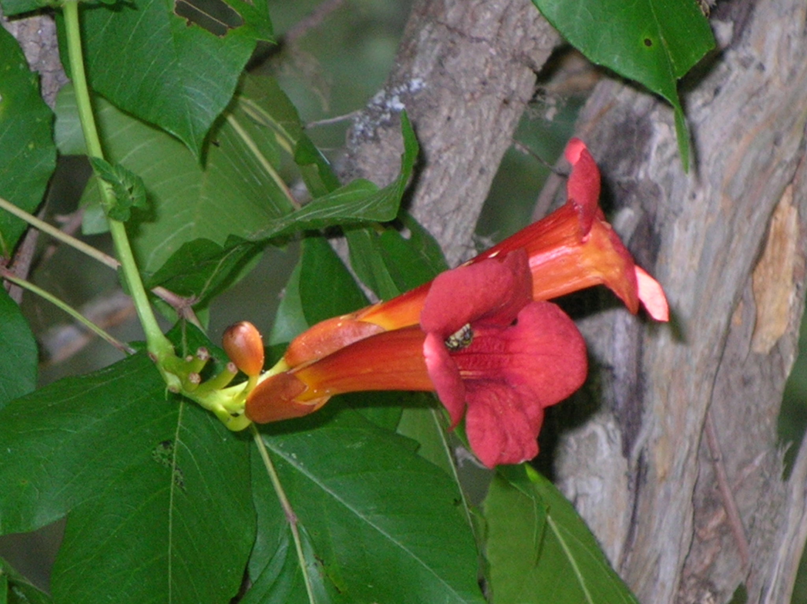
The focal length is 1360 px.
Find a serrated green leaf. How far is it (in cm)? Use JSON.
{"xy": [180, 181], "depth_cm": 33.3}
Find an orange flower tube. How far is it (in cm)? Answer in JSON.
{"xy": [549, 254], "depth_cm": 26.2}
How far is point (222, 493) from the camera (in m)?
0.282
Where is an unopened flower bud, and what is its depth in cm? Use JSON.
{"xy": [244, 347], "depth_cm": 25.4}
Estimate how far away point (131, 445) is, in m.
0.276
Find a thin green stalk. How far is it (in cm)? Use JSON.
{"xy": [261, 159], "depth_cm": 34.8}
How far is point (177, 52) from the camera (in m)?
0.293
